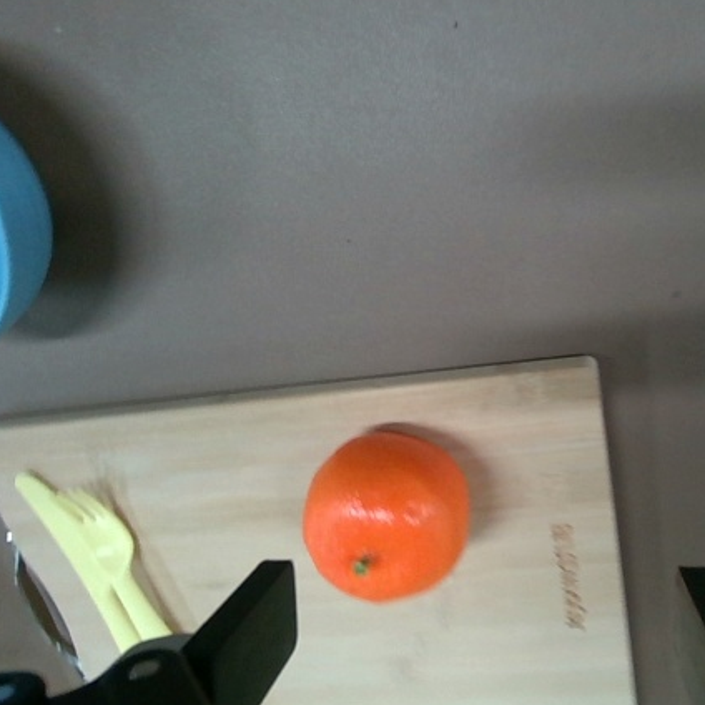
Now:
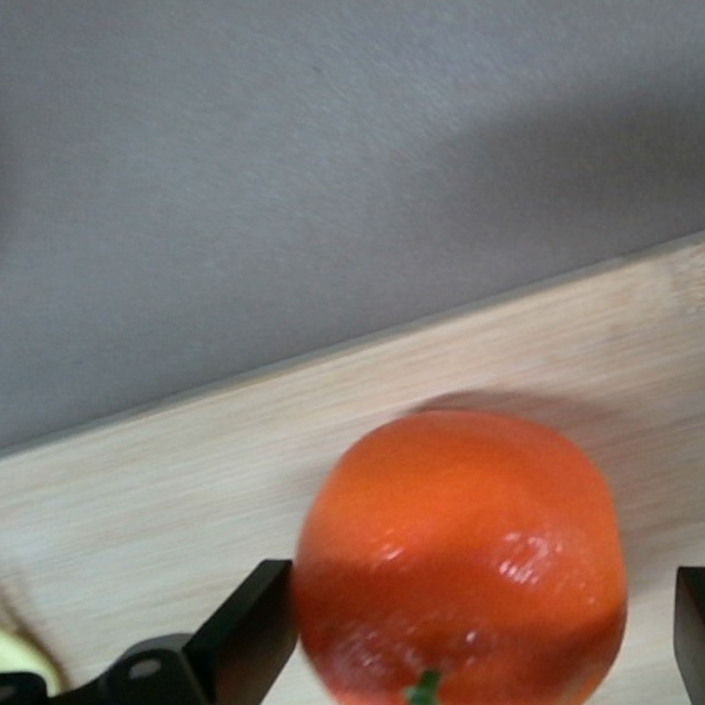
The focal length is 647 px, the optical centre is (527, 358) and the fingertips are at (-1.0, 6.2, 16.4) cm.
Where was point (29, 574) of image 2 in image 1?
[128, 480]
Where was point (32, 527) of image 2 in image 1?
[137, 454]
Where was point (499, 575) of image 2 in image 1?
[404, 520]
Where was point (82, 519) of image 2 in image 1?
[169, 455]
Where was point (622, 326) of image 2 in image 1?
[488, 404]
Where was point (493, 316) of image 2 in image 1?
[422, 387]
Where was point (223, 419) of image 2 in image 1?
[266, 414]
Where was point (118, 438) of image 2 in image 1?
[200, 414]
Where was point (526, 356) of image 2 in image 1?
[437, 410]
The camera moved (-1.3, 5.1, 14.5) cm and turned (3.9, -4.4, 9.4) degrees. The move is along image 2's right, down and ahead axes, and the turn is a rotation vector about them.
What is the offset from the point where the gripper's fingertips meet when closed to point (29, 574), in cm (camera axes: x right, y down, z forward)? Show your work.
Same point in image 1: (128, 480)
Lens distortion: small
Corrected for the turn = (128, 480) rotated by (-3.9, 4.4, -9.4) degrees = (215, 578)
Parallax in x = 215 - 29 = 186 px
Pixels from centre = 215 - 527 = -312 px
Depth = (focal length × move right - pixels from centre × move ahead) / parallax = (647 × (-1.3) - (-312) × 14.5) / 186 = (-841.1 - (-4524)) / 186 = 3682.9 / 186 = 19.8 cm
Right of the camera ≈ -15.4 cm
Down from the camera ≈ 6.7 cm
From the fingertips = (right, down, depth) - fingertips = (-15.4, 6.7, 19.8) - (-1.0, 6.2, 16.4) = (-14.4, 0.5, 3.4) cm
Between the fingers? no
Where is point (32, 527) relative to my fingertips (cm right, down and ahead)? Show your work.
Same point in image 1: (137, 454)
Lens distortion: small
Corrected for the turn = (137, 454) rotated by (-3.9, 4.4, -9.4) degrees = (220, 552)
Parallax in x = 220 - 32 = 188 px
Pixels from centre = 220 - 527 = -307 px
Depth = (focal length × move right - pixels from centre × move ahead) / parallax = (647 × (-1.3) - (-307) × 14.5) / 188 = (-841.1 - (-4451.5)) / 188 = 3610.4 / 188 = 19.2 cm
Right of the camera ≈ -14.9 cm
Down from the camera ≈ 5.1 cm
From the fingertips = (right, down, depth) - fingertips = (-14.9, 5.1, 19.2) - (-1.0, 6.2, 16.4) = (-13.9, -1.1, 2.8) cm
Between the fingers? no
